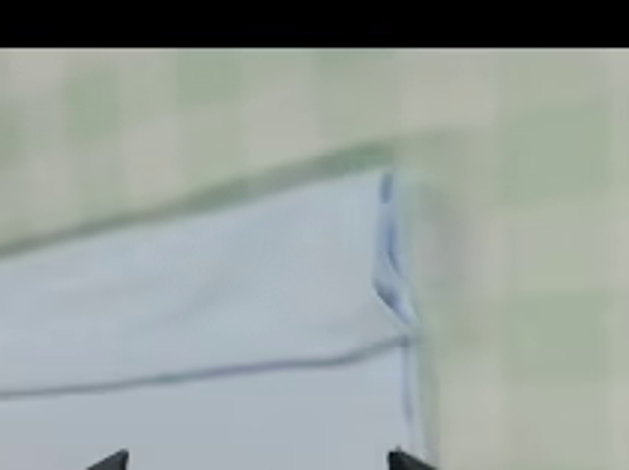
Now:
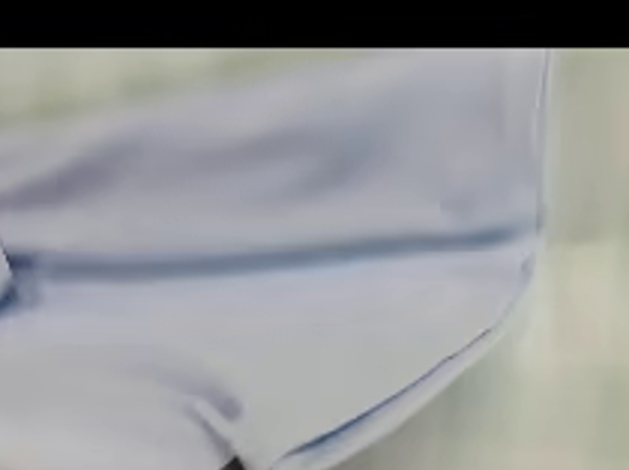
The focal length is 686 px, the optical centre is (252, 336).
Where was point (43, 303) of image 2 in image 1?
out of view
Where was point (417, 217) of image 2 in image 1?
[295, 338]
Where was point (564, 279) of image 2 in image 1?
[472, 399]
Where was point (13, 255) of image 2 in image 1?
out of view
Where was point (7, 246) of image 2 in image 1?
out of view
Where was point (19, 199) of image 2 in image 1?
out of view
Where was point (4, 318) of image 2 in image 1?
out of view
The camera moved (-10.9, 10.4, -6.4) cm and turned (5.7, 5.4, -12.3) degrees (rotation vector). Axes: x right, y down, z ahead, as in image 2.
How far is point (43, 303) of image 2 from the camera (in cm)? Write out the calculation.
In image 1: out of view, so can't triangulate
Depth by eye ~ 49.4 cm
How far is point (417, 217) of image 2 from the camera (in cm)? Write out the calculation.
In image 1: (295, 338)
Lens distortion: small
With the camera's turn undone = (295, 338) rotated by (-5.7, -5.4, 12.3) degrees = (222, 408)
Shift in x = 222 - 417 = -195 px
Pixels from centre = 222 - 252 = -30 px
Depth = (focal length * move right - pixels from centre * move ahead) / shift = (686 * (-10.9) - (-30) * (-6.4)) / (-195) = (-7477.4 - 192) / (-195) = -7669.4 / (-195) = 39.3 cm
